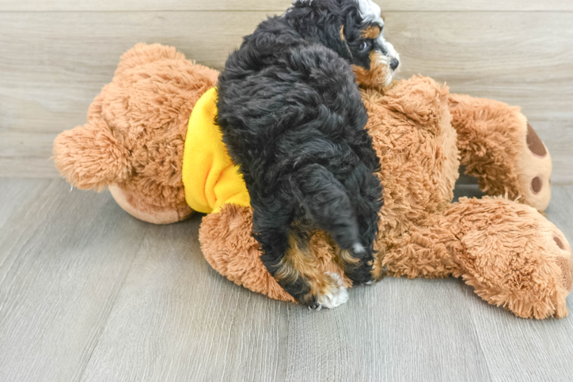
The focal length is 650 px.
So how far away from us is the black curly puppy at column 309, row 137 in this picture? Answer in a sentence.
The black curly puppy at column 309, row 137 is at a depth of 54.0 cm.
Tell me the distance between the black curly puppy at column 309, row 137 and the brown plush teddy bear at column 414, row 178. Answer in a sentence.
The 3D distance between the black curly puppy at column 309, row 137 and the brown plush teddy bear at column 414, row 178 comes to 16.6 cm.
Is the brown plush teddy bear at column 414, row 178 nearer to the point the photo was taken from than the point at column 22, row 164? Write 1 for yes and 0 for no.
1
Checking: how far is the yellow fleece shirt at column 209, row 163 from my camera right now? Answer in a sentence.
The z-distance from the camera to the yellow fleece shirt at column 209, row 163 is 66.9 cm.
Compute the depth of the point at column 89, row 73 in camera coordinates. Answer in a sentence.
The point at column 89, row 73 appears at a camera distance of 80.4 cm.
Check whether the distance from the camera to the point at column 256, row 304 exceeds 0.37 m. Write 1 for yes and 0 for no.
1
